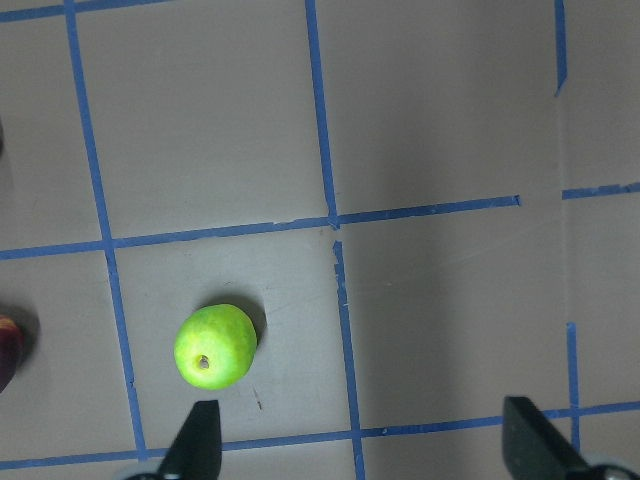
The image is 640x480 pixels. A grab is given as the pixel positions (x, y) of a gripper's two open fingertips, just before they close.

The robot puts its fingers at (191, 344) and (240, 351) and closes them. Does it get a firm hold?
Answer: No

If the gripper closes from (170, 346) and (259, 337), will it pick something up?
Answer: Yes

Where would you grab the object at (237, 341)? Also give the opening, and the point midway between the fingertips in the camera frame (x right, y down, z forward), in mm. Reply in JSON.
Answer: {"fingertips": [[178, 319], [255, 369]], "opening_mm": 90, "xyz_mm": [-104, 101, 458]}

